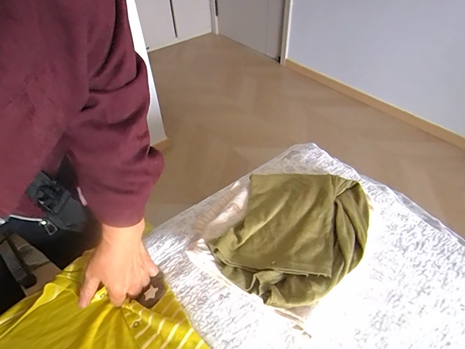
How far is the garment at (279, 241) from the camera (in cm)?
49.3
